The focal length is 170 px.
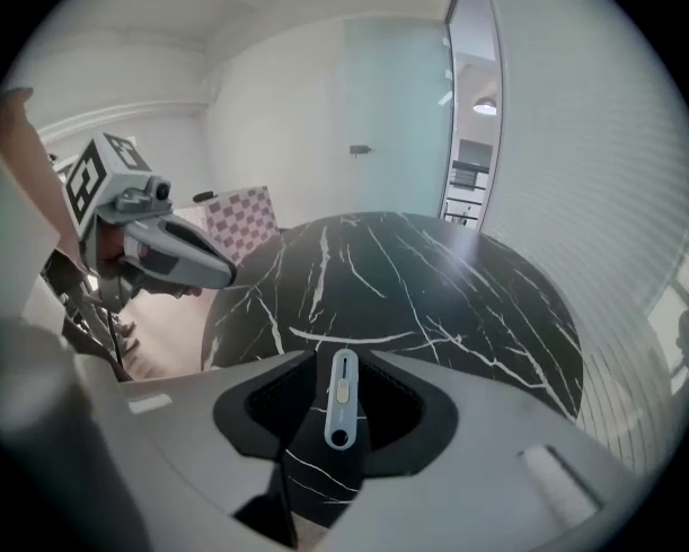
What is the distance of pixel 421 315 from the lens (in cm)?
25.4

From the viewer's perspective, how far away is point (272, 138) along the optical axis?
149.2 cm

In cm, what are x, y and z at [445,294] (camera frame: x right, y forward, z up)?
(18.5, 28.4, -3.4)

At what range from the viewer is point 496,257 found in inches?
14.56

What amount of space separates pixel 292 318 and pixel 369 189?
166.6 cm

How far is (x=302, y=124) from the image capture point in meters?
1.345

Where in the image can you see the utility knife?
(341,397)

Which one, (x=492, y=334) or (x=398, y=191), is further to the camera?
(x=398, y=191)

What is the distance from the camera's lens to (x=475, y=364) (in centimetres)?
18.0

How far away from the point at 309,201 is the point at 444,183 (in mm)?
1469

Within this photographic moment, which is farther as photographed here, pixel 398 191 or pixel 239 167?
pixel 239 167

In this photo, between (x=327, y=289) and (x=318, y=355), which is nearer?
(x=318, y=355)

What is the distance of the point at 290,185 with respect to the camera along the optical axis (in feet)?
5.925

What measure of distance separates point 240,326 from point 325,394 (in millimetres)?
175

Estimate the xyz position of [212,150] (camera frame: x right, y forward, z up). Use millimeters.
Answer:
(-1915, 1711, 1802)

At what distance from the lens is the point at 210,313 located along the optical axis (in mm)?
272

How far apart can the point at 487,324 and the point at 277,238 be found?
569 millimetres

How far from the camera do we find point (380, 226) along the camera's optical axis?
547 millimetres
